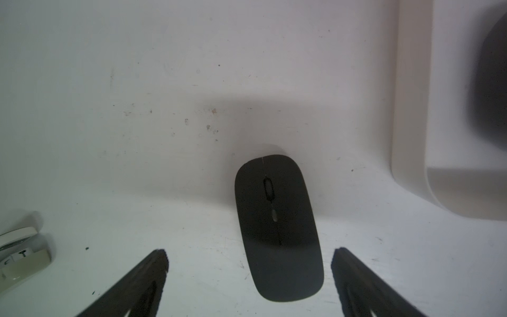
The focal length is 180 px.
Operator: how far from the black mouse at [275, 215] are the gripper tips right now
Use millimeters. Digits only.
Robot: 45
